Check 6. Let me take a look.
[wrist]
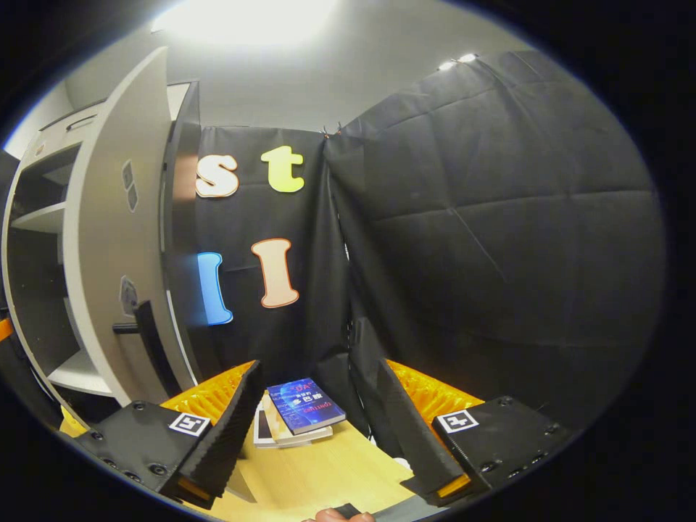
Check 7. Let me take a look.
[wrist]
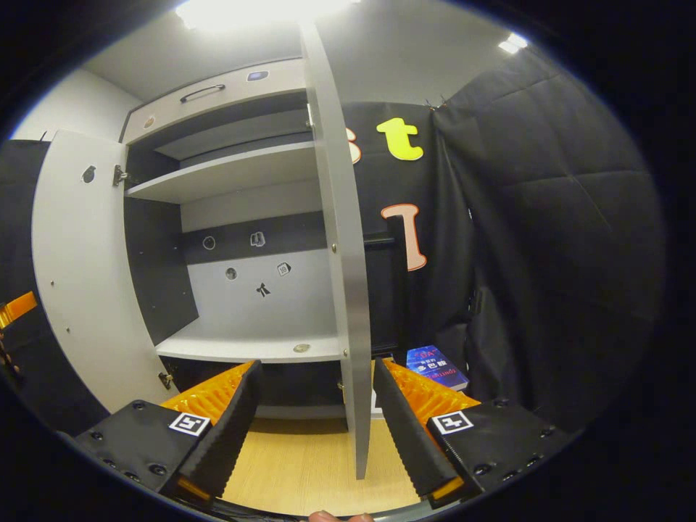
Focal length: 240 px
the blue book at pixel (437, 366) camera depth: 62.3 cm.
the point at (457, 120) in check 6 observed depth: 47.2 cm.
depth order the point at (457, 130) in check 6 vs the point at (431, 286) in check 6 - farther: The point at (431, 286) in check 6.
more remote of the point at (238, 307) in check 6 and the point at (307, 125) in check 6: The point at (307, 125) in check 6.
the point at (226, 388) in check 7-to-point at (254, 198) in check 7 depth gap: 48.6 cm.
